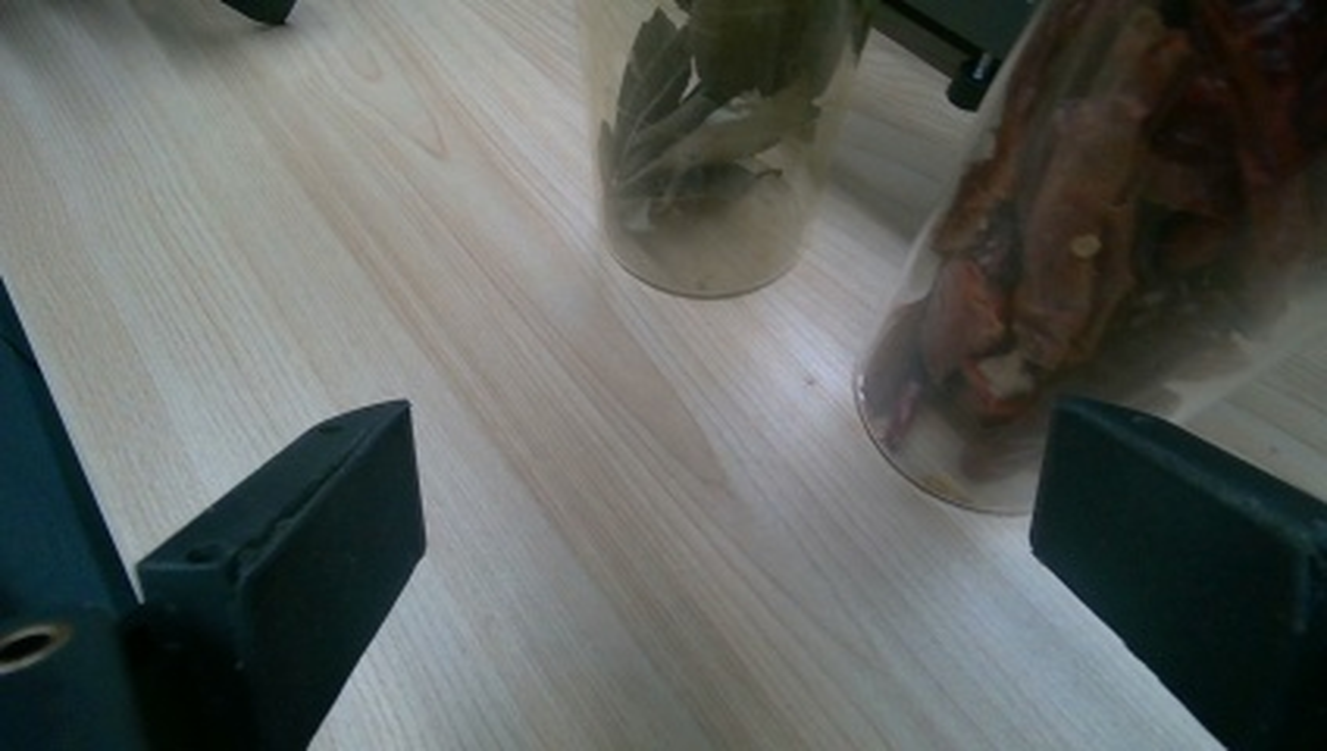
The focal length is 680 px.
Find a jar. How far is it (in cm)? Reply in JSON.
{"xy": [715, 73], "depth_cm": 13.9}
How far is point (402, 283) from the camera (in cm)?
19.6
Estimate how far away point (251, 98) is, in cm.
23.5
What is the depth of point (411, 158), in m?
0.22
